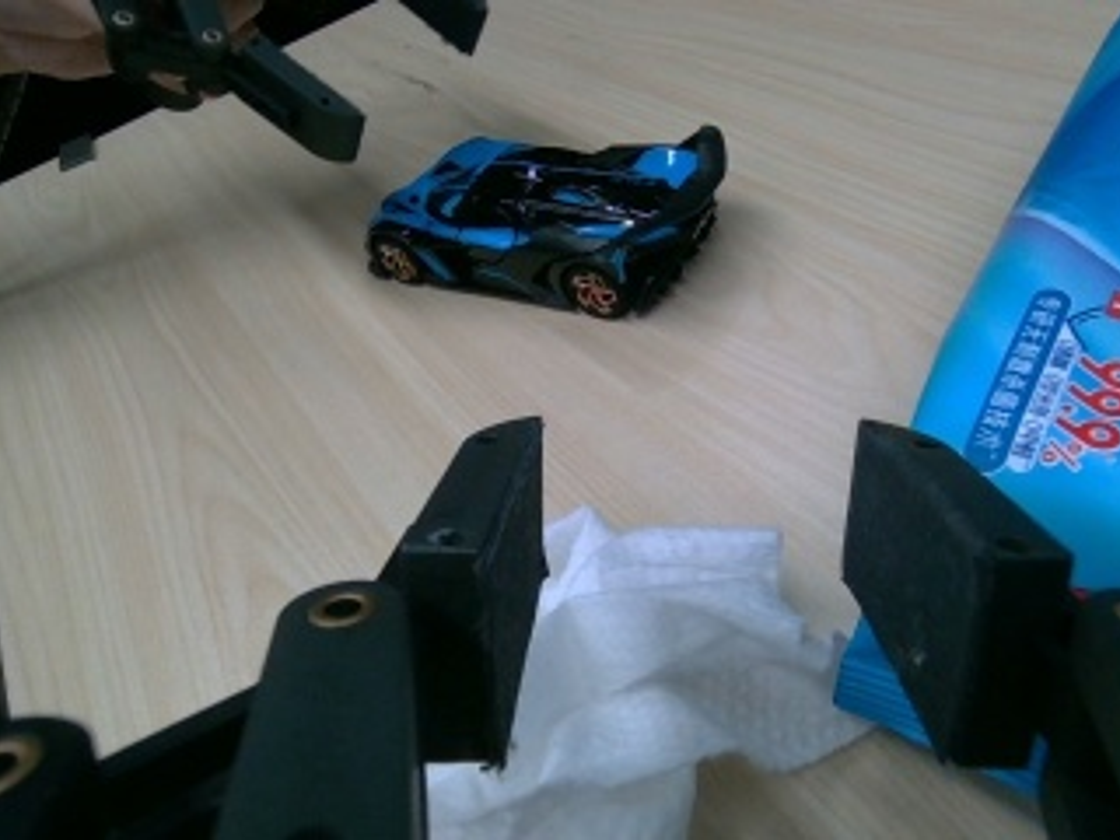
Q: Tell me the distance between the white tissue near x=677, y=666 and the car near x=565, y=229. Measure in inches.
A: about 6.1 inches
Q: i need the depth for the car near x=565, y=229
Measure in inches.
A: about 9.9 inches
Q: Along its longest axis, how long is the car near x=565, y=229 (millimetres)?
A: about 129 millimetres
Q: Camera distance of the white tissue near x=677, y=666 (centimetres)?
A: about 15.0 centimetres
